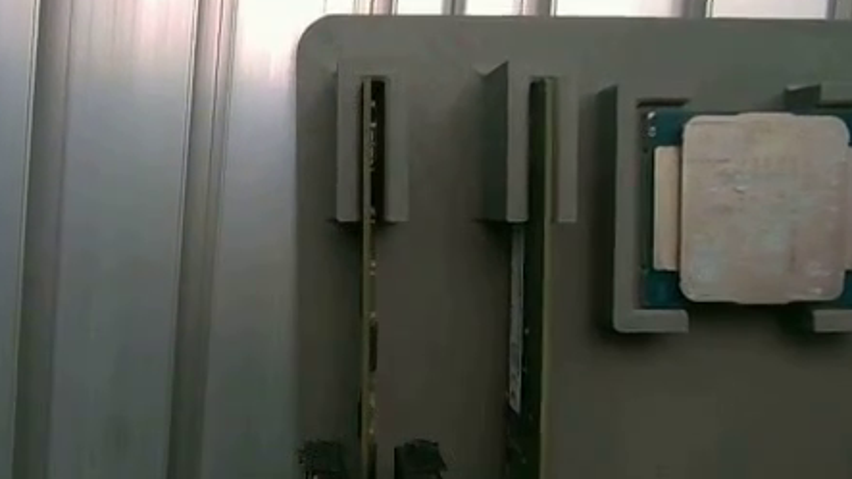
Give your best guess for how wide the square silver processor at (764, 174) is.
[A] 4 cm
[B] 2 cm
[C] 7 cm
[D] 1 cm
[A]

